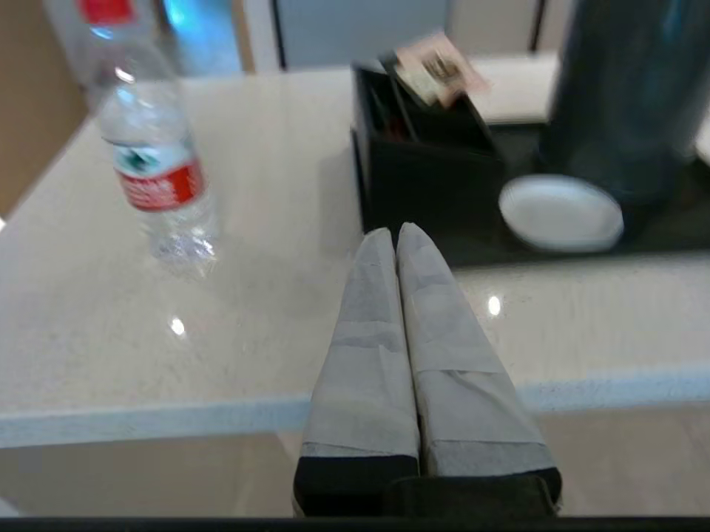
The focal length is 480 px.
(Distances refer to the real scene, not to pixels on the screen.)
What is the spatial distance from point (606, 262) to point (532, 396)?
15.1cm

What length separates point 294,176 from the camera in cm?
53.0

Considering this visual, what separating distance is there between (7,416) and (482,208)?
401mm

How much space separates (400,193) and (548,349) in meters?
0.178

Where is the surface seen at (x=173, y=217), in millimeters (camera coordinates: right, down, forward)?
(-145, -39, 386)

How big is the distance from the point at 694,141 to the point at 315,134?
1.309 feet

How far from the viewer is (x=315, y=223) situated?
463 millimetres

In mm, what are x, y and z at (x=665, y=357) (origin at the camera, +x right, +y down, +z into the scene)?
(216, 63, 333)

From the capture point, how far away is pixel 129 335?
1.204 ft

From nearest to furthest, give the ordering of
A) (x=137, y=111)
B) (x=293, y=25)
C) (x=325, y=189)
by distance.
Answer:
1. (x=137, y=111)
2. (x=325, y=189)
3. (x=293, y=25)

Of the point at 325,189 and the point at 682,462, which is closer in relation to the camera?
the point at 325,189

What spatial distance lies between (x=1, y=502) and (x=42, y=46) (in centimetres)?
266.2

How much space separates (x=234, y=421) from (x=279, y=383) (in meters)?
0.040

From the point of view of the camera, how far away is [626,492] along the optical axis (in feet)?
3.675

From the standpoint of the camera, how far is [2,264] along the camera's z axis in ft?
1.434

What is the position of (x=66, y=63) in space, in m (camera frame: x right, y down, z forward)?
(-1.545, -1.085, 2.577)

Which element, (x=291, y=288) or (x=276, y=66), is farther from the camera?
(x=276, y=66)

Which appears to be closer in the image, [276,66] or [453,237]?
[453,237]

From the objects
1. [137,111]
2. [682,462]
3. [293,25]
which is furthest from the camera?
[293,25]

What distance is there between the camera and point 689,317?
35.8 centimetres

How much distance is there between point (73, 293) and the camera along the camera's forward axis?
0.404 metres

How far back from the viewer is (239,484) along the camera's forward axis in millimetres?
1112

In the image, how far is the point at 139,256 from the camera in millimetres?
435
